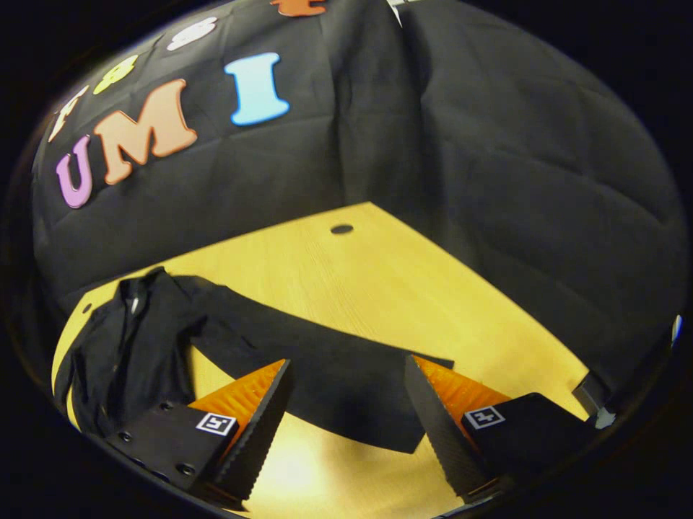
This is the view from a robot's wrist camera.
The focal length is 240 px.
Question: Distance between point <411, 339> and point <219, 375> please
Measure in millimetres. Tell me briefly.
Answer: The Euclidean distance from point <411, 339> to point <219, 375> measures 228 mm.

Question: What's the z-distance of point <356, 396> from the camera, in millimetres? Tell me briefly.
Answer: Looking through the camera, point <356, 396> is about 186 mm away.

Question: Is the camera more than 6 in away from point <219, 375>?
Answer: yes

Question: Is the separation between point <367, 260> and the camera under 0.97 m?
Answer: yes

